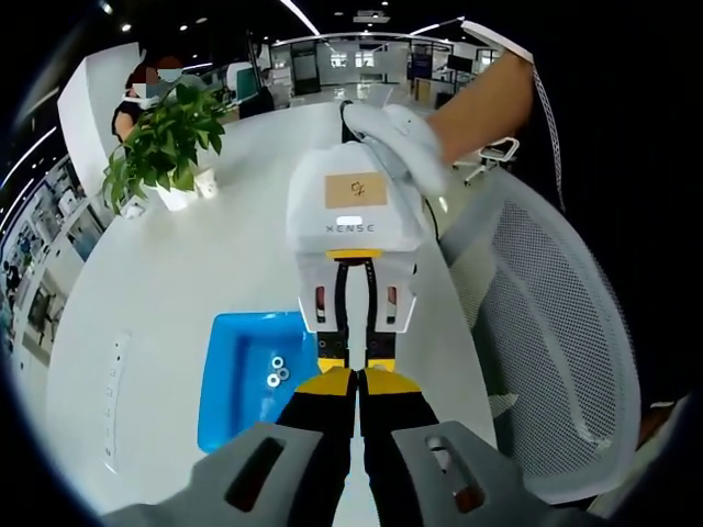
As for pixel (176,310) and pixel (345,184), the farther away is pixel (176,310).
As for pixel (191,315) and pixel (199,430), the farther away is pixel (191,315).
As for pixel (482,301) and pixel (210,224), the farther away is pixel (210,224).
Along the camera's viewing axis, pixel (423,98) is 3.757 m out.
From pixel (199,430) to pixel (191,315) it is 0.201 m.
